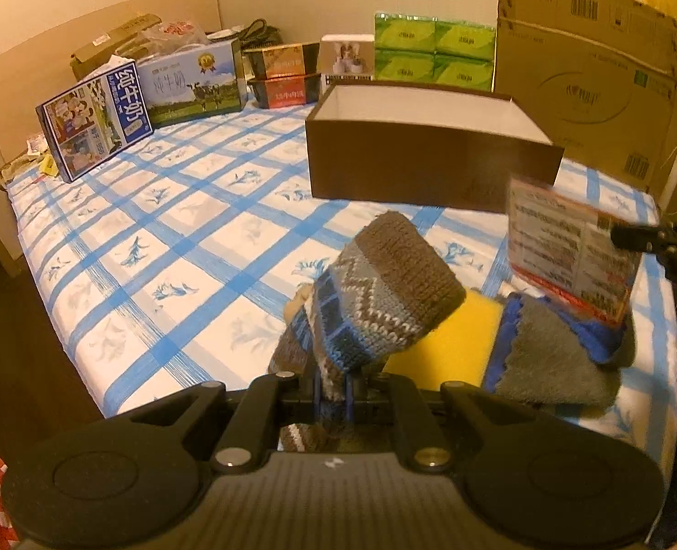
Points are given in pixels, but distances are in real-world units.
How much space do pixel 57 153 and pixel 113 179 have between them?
7.99 inches

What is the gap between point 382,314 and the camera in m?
0.099

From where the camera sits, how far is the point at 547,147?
352 mm

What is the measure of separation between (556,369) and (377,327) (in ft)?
0.712

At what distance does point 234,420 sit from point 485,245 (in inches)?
15.19

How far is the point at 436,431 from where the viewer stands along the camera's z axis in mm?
69

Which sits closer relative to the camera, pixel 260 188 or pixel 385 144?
pixel 385 144

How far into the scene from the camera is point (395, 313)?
3.80 inches

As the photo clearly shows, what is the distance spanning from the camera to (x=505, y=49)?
52.1cm

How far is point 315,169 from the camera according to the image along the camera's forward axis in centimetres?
43.9

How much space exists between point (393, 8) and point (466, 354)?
4.411 feet

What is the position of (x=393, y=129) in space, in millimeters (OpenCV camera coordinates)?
(67, -176, 381)

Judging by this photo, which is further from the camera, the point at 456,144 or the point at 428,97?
the point at 428,97

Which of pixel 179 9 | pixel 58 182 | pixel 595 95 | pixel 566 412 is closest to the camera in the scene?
pixel 566 412

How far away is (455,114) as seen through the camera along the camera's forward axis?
56.5cm

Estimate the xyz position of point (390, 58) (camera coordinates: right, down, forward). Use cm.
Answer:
(11.4, -47.1, 62.8)

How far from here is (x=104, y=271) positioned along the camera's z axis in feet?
1.251
